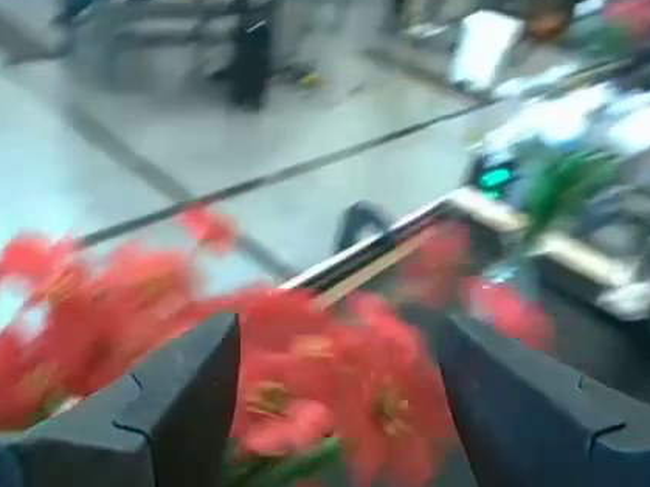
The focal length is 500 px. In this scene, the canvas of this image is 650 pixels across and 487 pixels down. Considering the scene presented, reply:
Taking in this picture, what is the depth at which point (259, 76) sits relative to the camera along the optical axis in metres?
3.698

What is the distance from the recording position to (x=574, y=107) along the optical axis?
464 millimetres

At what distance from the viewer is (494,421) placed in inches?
3.26

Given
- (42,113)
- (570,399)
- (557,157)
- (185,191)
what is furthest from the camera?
(42,113)

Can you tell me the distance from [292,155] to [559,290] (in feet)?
8.341

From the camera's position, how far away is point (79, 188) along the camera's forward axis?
2.508 m

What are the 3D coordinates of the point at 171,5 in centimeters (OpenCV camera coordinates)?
(-111.0, -171.7, 357.6)

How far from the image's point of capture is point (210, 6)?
3723 millimetres

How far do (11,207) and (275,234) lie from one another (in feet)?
4.084

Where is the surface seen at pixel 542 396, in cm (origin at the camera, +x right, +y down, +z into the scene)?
(3.0, 2.1, 7.0)

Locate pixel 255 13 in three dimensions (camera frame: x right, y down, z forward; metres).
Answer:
(-0.500, -1.640, 3.567)

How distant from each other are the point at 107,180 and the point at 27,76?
62.94 inches

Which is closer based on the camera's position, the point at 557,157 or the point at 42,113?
the point at 557,157

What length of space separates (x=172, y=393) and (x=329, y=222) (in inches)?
100.51

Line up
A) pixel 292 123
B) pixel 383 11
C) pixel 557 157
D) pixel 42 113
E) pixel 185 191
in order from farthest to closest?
pixel 383 11
pixel 292 123
pixel 42 113
pixel 185 191
pixel 557 157

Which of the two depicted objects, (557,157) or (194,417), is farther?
(557,157)

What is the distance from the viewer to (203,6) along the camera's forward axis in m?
3.698

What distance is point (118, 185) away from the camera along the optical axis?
101.68 inches

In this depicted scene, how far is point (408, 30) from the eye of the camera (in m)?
5.452

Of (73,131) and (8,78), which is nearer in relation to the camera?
(73,131)

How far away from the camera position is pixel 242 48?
3.597 metres

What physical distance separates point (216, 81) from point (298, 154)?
1.302m

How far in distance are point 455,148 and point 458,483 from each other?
11.244 ft
